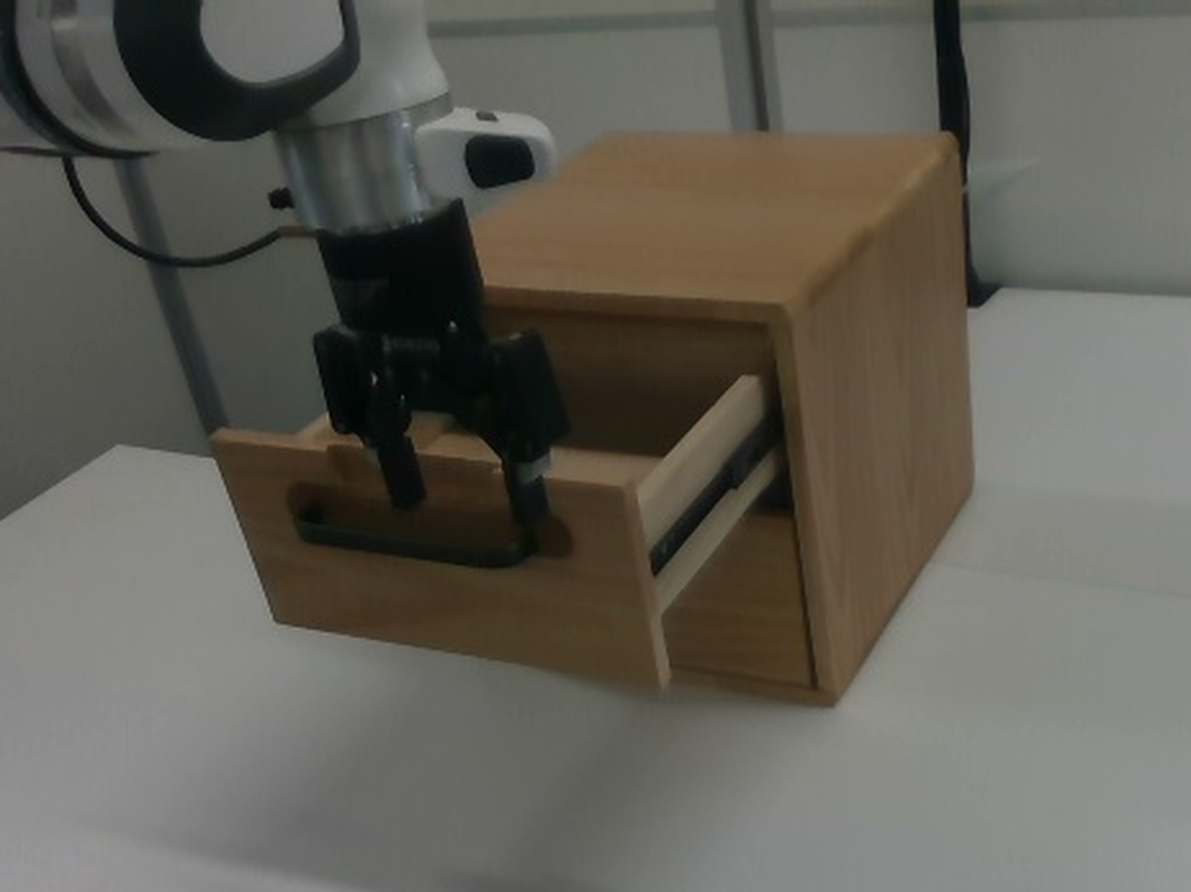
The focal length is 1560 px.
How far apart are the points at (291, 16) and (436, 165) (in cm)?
10.3
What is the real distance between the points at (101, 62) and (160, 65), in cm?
2.8
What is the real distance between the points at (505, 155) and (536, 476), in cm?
16.3
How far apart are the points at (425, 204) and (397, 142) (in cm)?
3.1
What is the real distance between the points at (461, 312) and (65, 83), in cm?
20.4
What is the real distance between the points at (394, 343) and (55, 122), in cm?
19.0
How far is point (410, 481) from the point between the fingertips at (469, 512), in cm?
4.5
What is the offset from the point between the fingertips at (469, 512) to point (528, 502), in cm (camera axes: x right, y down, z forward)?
3.8, -0.3, -3.9
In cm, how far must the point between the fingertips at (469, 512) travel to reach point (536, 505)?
5.8
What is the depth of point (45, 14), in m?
0.647
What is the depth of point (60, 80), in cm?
65.7
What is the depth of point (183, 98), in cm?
63.8
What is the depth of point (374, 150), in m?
0.726
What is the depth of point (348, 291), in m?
0.770
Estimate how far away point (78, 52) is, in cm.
64.0
